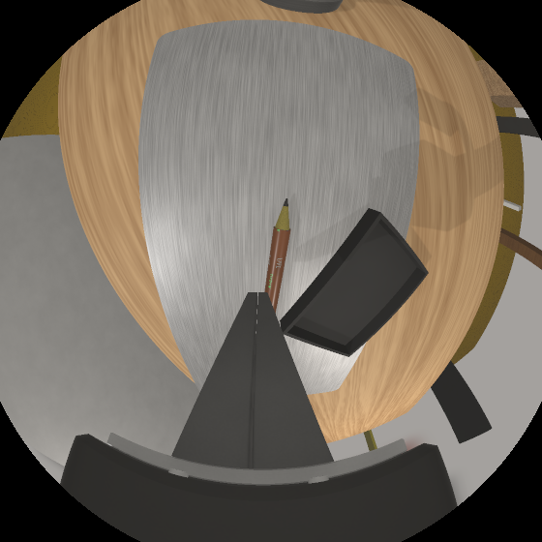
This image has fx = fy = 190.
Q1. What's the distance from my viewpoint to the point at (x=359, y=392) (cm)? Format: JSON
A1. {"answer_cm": 32.2}

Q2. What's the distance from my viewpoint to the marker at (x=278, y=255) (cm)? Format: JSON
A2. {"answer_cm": 14.5}

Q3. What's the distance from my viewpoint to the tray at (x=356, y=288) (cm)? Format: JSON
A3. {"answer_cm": 17.8}

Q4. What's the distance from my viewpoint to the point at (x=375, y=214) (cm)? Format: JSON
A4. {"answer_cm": 13.1}

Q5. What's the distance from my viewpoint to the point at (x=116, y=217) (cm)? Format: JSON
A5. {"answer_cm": 13.2}

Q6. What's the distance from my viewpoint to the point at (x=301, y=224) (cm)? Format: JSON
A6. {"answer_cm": 14.8}

